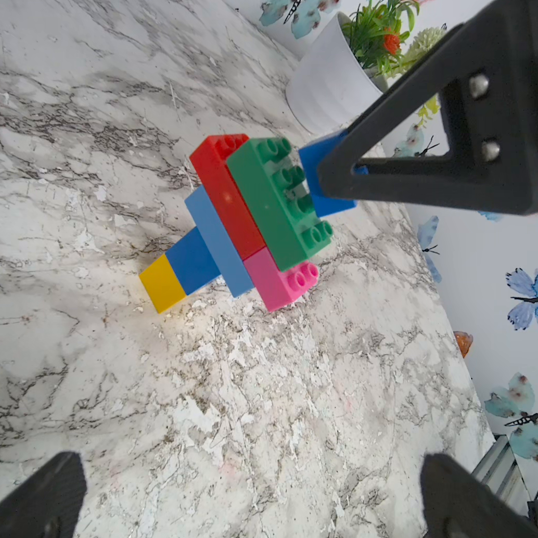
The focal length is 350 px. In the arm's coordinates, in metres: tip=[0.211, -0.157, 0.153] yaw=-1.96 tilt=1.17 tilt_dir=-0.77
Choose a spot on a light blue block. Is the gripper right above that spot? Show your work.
Light blue block: at (218, 241)
Where the gripper would land: (68, 484)
Error right in the image ≈ 0.019 m
Error up in the image ≈ 0.104 m
Image right, in the arm's axes = (cos(yaw), sin(yaw)) = (cos(-1.96), sin(-1.96)) = (-0.379, -0.925)
Image up, in the arm's axes = (-sin(yaw), cos(yaw)) = (0.925, -0.379)
Move = error right * image right + error up * image up = 0.019 * (-0.379, -0.925) + 0.104 * (0.925, -0.379) = (0.089, -0.057) m
New position = tip + move = (0.211, -0.157) + (0.089, -0.057) = (0.300, -0.214) m
Distance to move = sqrt(0.089^2 + (-0.057)^2) = 0.106 m
Lined up (within 0.02 m)? 0.106 >= 0.02, so no
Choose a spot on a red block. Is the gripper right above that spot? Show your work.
Red block: at (210, 154)
Where the gripper would land: (68, 484)
Error right in the image ≈ -0.008 m (as if seen from straight overhead; perspective puts the point's pixel right of the landing spot)
Error up in the image ≈ 0.124 m
Image right, in the arm's axes = (cos(yaw), sin(yaw)) = (cos(-1.96), sin(-1.96)) = (-0.379, -0.925)
Image up, in the arm's axes = (-sin(yaw), cos(yaw)) = (0.925, -0.379)
Move = error right * image right + error up * image up = -0.008 * (-0.379, -0.925) + 0.124 * (0.925, -0.379) = (0.118, -0.040) m
New position = tip + move = (0.211, -0.157) + (0.118, -0.040) = (0.329, -0.197) m
Distance to move = sqrt(0.118^2 + (-0.040)^2) = 0.125 m
Lined up (within 0.02 m)? 0.125 >= 0.02, so no
